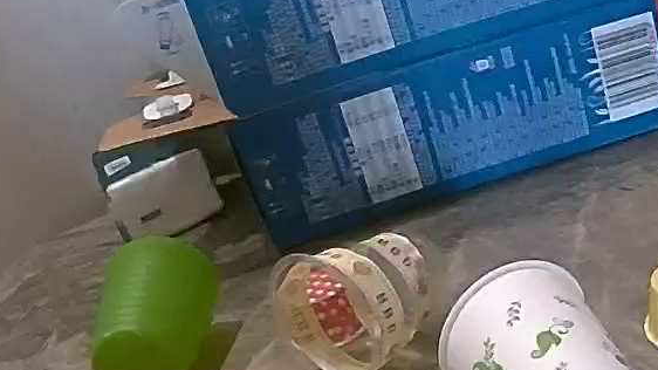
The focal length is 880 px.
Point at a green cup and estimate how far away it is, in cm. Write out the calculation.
Position in the image: (150, 327)
Edges: (98, 303), (209, 330)
Size in pixels = √((209 − 98)² + (330 − 303)²) = 114 px
True size ≈ 6.7 cm
Distance = focal length × true size ÷ size in pixels = 880 × 6.7 ÷ 114 = 51.7 cm
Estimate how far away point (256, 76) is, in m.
0.56
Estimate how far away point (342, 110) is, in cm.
57.7
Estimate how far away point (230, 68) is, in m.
0.55
